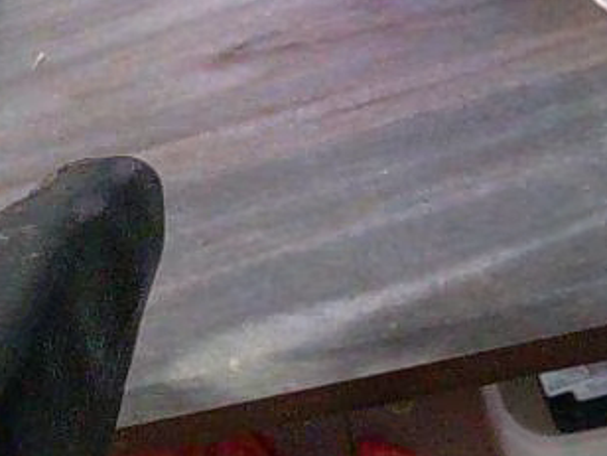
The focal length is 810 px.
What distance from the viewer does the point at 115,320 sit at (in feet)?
0.288

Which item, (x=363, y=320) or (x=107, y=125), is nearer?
(x=363, y=320)

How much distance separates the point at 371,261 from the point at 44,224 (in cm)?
11.1

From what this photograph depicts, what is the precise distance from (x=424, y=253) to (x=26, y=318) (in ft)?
0.401

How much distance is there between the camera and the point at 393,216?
0.617ft

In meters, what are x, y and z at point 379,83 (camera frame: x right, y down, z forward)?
(0.021, -0.041, 0.223)

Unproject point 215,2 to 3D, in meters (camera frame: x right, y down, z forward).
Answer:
(-0.031, -0.079, 0.274)

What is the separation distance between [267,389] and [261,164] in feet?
0.203

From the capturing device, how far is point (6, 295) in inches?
2.68

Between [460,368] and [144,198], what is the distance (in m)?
0.101

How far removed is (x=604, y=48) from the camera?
21.3cm

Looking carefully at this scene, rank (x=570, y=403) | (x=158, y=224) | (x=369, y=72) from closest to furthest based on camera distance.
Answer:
(x=158, y=224), (x=369, y=72), (x=570, y=403)

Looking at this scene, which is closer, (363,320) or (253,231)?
(363,320)

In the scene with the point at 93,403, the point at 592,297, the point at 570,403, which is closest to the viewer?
the point at 93,403

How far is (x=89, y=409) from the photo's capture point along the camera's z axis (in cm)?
8.1

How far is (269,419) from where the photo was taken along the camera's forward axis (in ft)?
0.596

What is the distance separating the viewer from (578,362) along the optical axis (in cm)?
17.8

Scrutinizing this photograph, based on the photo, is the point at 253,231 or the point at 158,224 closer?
the point at 158,224

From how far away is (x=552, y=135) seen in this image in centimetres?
19.5

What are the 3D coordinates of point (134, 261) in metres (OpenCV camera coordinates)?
(-0.020, 0.004, 0.094)

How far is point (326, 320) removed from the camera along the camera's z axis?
6.76 inches

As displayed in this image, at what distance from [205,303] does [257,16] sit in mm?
119

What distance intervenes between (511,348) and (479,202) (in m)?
0.035
